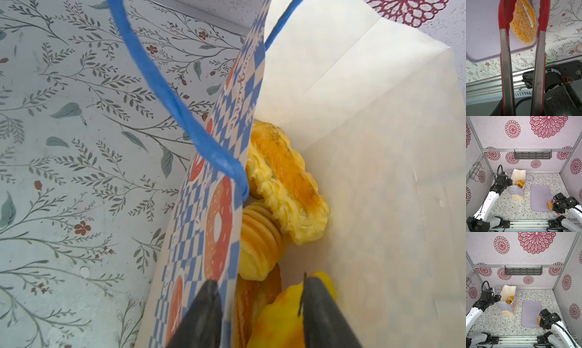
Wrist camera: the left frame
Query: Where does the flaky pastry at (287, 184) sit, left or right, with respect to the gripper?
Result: Right.
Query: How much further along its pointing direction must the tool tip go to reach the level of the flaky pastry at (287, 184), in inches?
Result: Approx. 7.0 in.
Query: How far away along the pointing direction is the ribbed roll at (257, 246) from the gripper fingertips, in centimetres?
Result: Approx. 13.3 cm.
